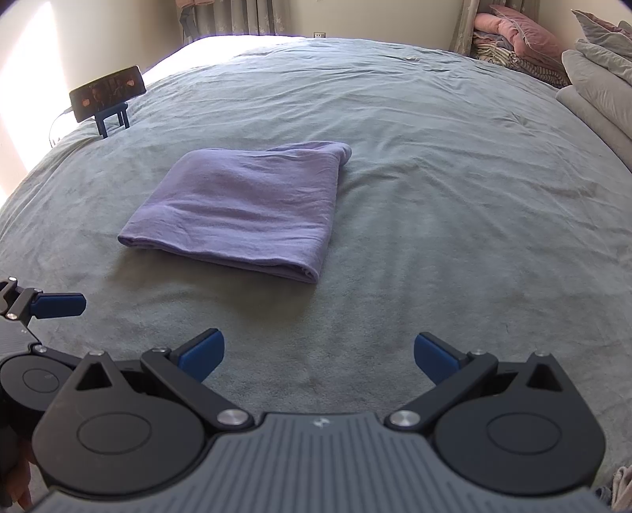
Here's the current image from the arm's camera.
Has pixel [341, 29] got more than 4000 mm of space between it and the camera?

nope

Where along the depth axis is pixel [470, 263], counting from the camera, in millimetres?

230 mm

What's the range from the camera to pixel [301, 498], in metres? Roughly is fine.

0.04 m

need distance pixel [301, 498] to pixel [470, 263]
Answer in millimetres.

239 mm

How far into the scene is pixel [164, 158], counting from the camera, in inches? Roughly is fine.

13 in

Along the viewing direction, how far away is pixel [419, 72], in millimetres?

618 mm

